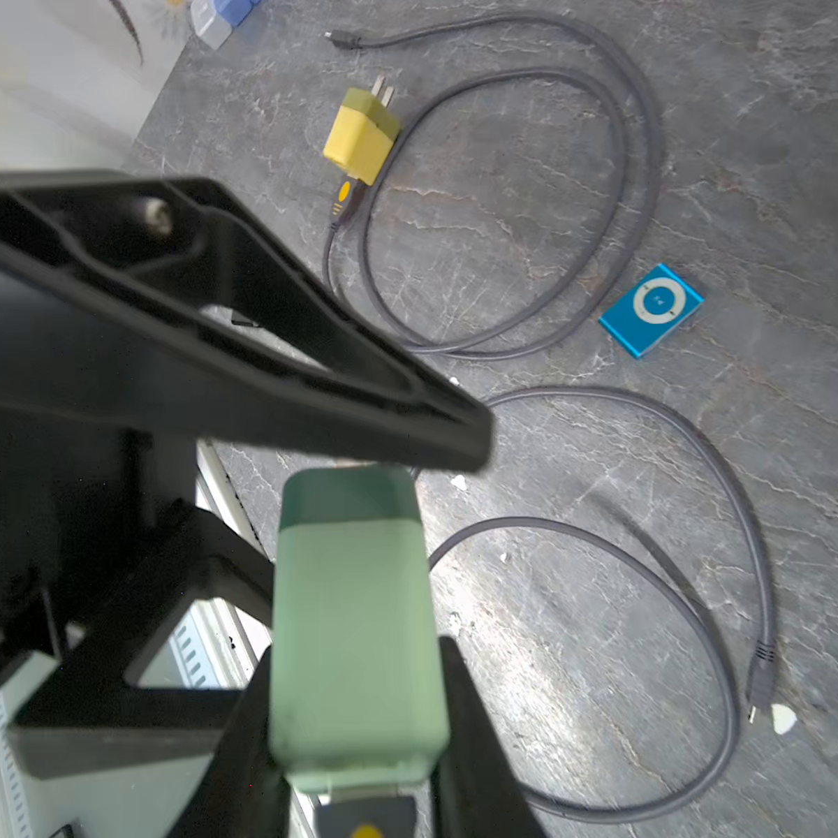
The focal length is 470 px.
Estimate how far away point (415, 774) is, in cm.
6.6
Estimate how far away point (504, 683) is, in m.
0.281
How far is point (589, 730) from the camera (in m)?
0.256
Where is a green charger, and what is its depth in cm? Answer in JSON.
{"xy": [359, 720], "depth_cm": 6.5}
